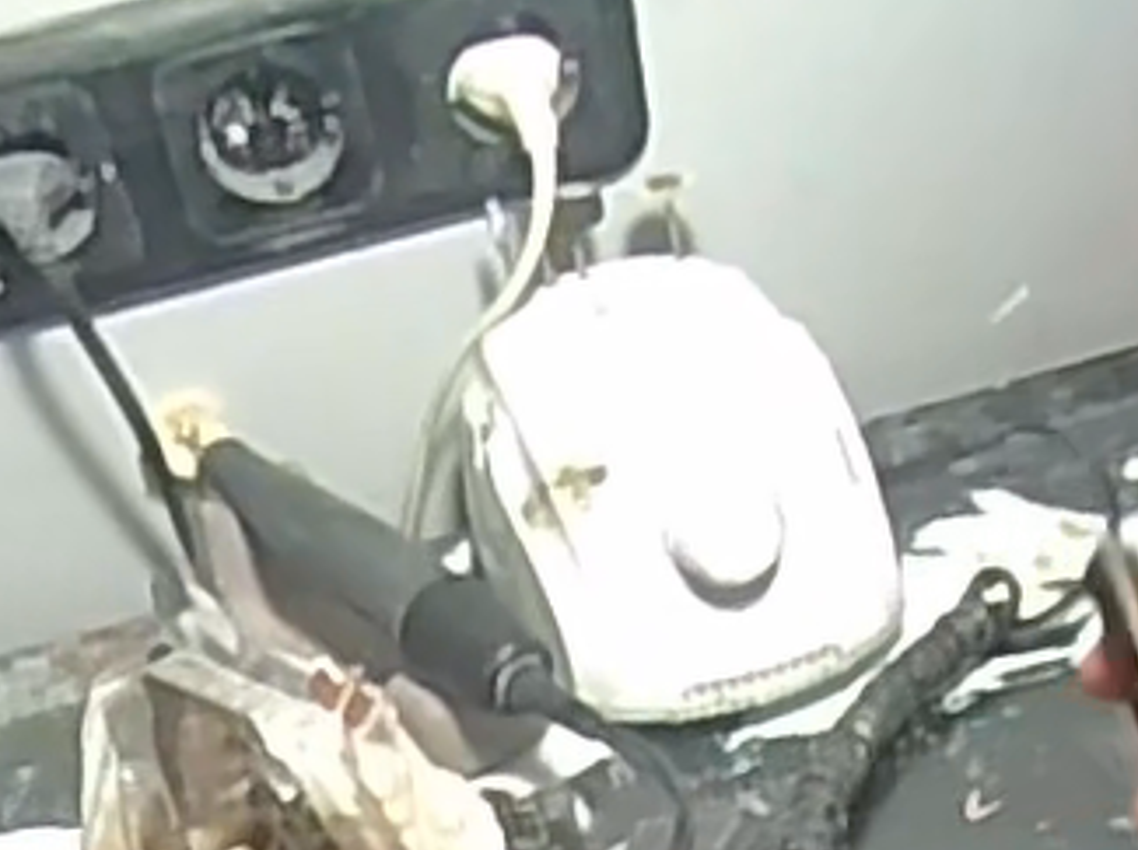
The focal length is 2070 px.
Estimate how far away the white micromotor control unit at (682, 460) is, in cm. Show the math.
Opposite edges: (682, 256), (682, 726)
True size ≈ 13.7 cm
Size in pixels = 726 − 256 = 470 px
Depth = focal length × true size ÷ size in pixels = 2070 × 13.7 ÷ 470 = 60.3 cm
